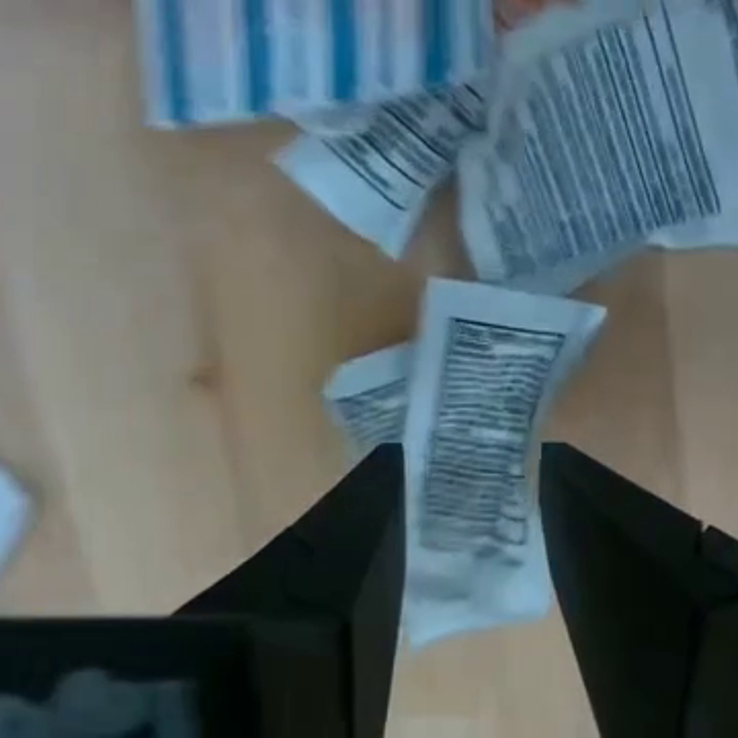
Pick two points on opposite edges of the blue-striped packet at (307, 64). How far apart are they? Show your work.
Real span ≈ 6.2 cm
Edge pixels: (142, 64), (488, 64)
Span in pixels = 488 - 142 = 346 px
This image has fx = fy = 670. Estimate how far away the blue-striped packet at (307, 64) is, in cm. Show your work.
Depth = focal length · real span / span in pixels = 670 · 6.2 / 346 = 12.0 cm
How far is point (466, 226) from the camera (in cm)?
11.8
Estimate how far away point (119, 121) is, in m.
0.13
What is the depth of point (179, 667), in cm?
3.3
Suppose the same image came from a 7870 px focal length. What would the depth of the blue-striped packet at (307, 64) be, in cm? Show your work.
Depth = focal length · real span / span in pixels = 7870 · 6.2 / 346 = 141.0 cm
